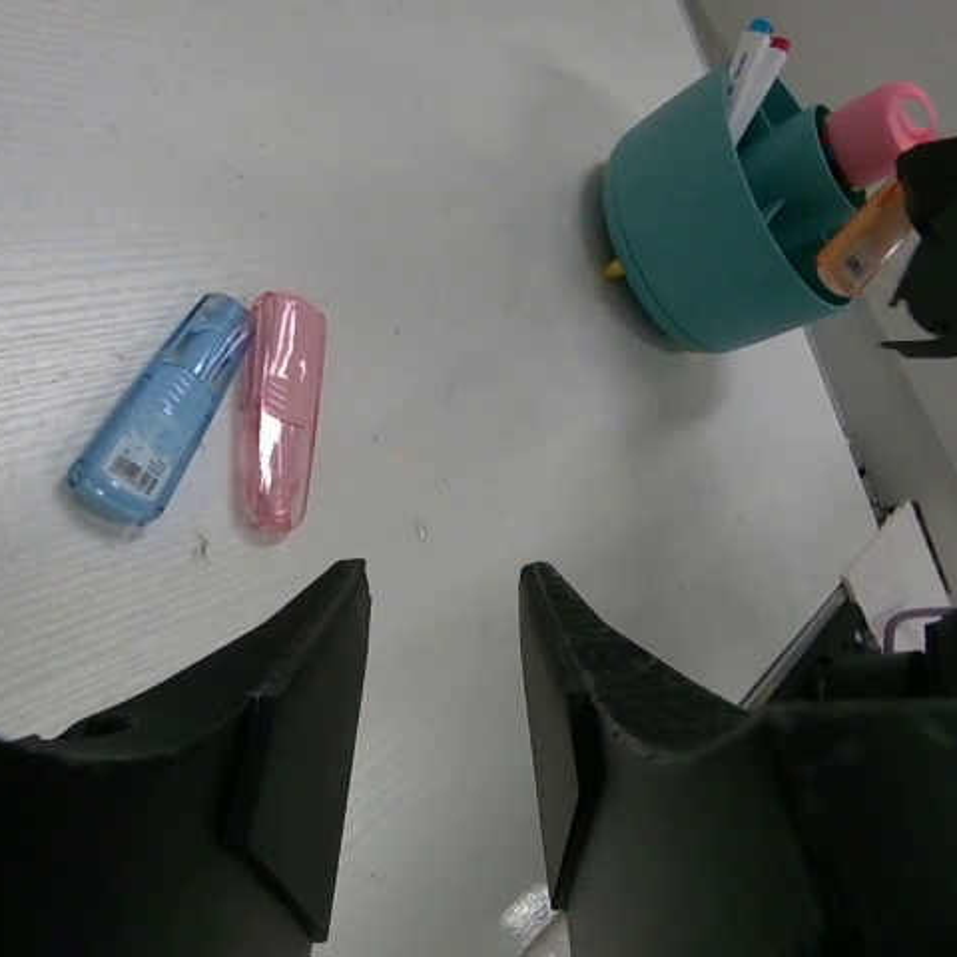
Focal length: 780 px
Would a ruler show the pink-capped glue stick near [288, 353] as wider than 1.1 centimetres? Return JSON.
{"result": true}
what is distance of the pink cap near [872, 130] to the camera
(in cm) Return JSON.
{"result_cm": 37.4}
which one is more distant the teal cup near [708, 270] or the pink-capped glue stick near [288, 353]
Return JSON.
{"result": "teal cup"}
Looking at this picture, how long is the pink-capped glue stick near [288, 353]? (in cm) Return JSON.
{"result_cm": 8.6}
